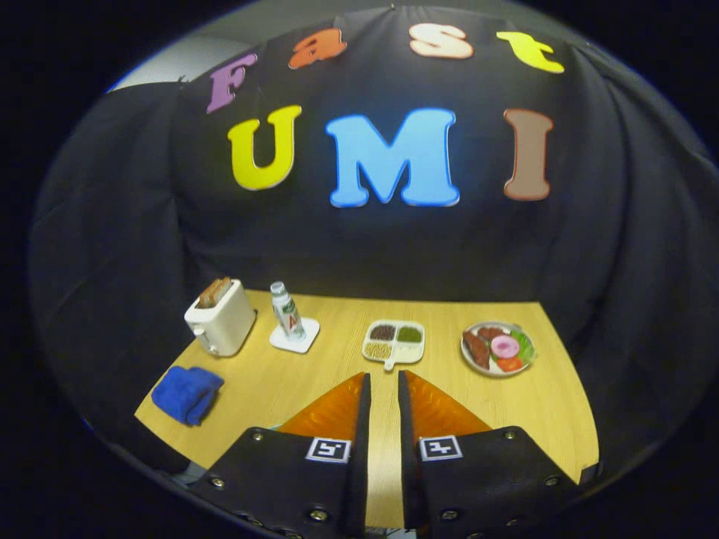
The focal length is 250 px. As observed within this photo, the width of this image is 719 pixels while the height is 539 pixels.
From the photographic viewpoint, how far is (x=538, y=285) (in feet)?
2.095

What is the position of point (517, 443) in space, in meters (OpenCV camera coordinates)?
(0.051, 0.068, 0.048)

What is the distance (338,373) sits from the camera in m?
0.550

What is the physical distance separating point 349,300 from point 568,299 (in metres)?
0.797

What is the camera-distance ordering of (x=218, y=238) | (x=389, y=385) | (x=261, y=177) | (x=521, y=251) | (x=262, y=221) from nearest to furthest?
(x=389, y=385)
(x=521, y=251)
(x=261, y=177)
(x=262, y=221)
(x=218, y=238)

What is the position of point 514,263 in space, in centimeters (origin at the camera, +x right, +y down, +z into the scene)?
(46.1, -2.7, 63.0)

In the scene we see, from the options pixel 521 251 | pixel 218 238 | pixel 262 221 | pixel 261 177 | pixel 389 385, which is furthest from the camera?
pixel 218 238

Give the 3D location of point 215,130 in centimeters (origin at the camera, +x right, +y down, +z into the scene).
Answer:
(-54.4, -58.0, 63.4)

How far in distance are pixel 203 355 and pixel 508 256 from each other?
99.1 centimetres

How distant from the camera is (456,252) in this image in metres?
0.668

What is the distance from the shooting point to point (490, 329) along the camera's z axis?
591 mm

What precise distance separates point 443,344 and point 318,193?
60.1 cm

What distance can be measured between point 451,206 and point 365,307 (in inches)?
18.09

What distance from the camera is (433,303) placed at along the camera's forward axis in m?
0.783

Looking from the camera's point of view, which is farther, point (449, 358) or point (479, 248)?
point (479, 248)

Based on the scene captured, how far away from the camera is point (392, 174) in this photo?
595 millimetres

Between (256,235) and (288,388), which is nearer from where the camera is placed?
(288,388)

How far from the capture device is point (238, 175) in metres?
0.714

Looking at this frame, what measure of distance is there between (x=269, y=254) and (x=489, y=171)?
2.528ft

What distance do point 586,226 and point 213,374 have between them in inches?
45.21

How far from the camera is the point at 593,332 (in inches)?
20.44

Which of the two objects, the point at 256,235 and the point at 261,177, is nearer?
the point at 261,177

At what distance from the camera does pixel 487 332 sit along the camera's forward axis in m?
0.584
